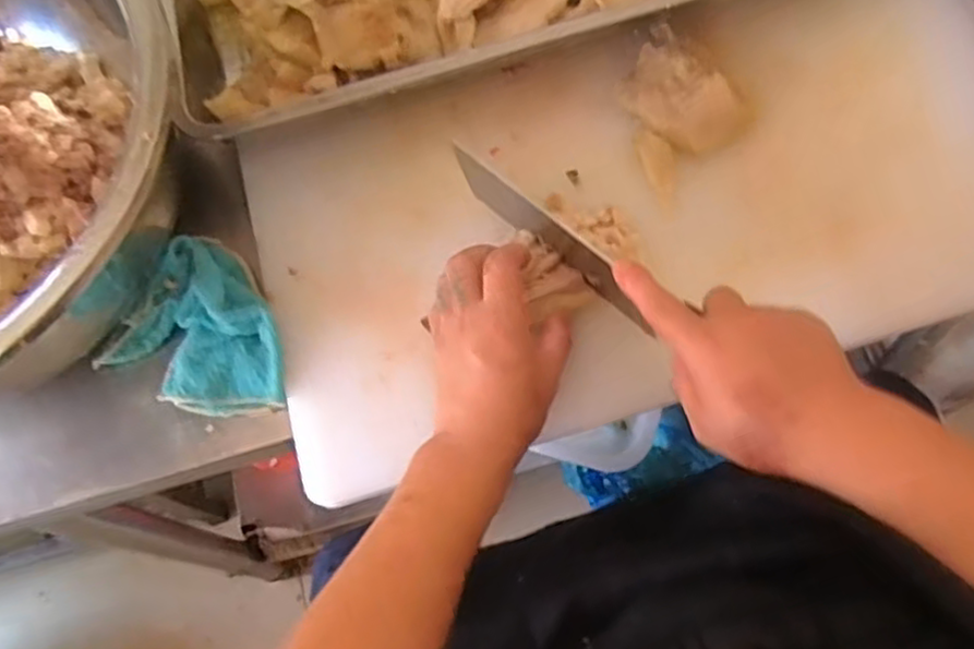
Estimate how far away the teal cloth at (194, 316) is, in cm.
55.6
